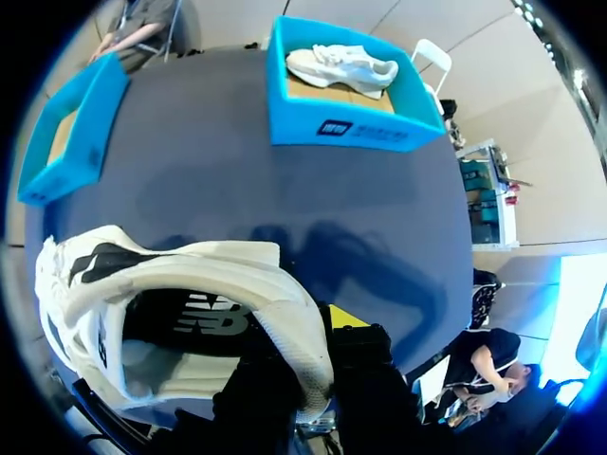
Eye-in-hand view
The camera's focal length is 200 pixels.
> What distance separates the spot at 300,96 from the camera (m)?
0.380 m
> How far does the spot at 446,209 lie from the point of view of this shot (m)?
0.530 m
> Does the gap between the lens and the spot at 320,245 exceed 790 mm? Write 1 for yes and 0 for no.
0
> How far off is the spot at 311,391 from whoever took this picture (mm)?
60 mm
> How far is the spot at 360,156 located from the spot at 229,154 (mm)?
282 mm
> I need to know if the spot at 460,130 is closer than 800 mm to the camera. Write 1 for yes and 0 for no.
0
